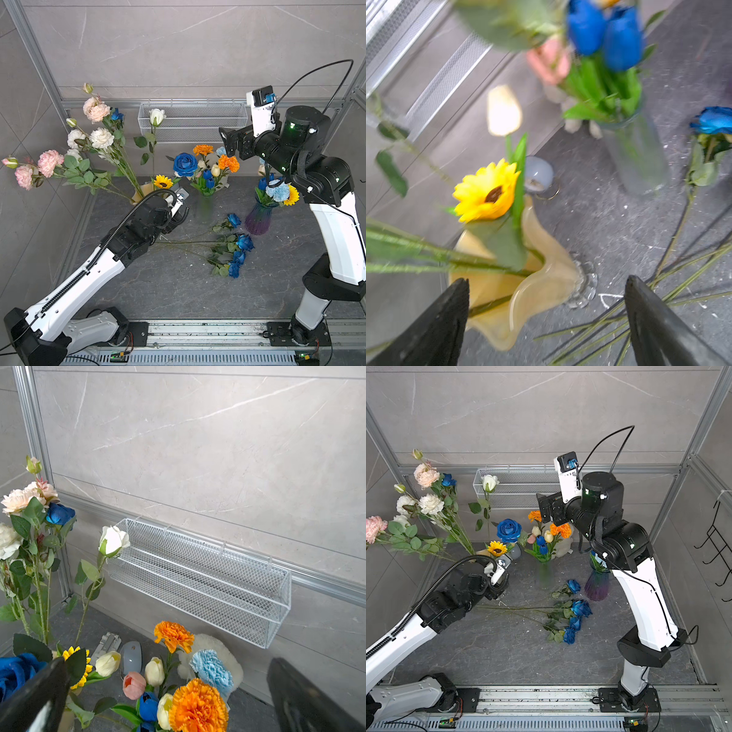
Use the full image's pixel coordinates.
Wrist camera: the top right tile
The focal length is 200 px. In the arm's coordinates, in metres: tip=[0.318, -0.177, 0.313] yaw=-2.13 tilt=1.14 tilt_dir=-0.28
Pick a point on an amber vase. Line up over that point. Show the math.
Amber vase: pixel (538, 294)
Where the gripper would land: (649, 312)
Error right in the image: about -0.082 m
Error up in the image: about 0.012 m
Image right, in the arm's axes = (cos(yaw), sin(yaw)) = (cos(-2.13), sin(-2.13)) = (-0.531, -0.848)
Image up, in the arm's axes = (-sin(yaw), cos(yaw)) = (0.848, -0.531)
Move = error right * image right + error up * image up = -0.082 * (-0.531, -0.848) + 0.012 * (0.848, -0.531) = (0.054, 0.063) m
Goal = tip + move = (0.318, -0.177) + (0.054, 0.063) = (0.372, -0.114) m
Length of the move = sqrt(0.054^2 + 0.063^2) = 0.083 m
Lined up before the move (within 0.02 m)? 0.083 >= 0.02, so no
